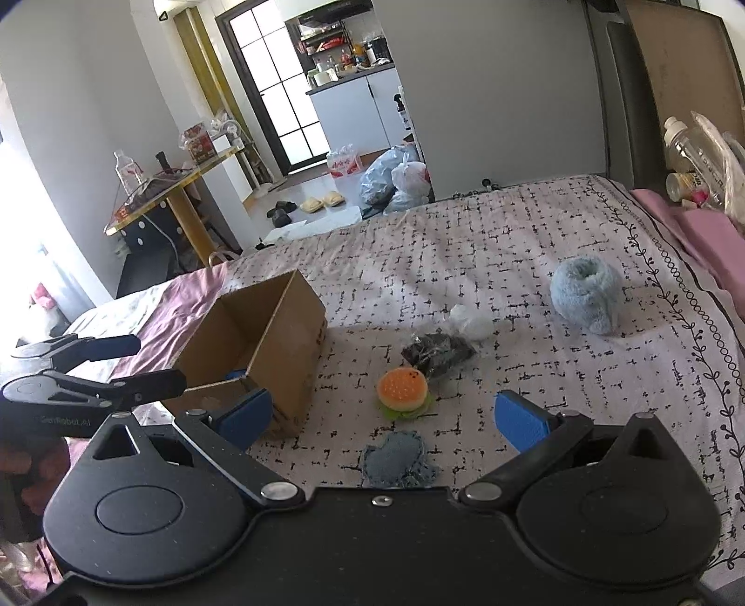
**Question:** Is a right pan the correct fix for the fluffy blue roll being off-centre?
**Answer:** yes

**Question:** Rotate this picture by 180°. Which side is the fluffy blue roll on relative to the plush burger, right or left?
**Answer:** left

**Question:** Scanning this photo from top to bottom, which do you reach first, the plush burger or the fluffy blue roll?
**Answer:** the fluffy blue roll

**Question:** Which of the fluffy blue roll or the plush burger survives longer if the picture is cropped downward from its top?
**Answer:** the plush burger

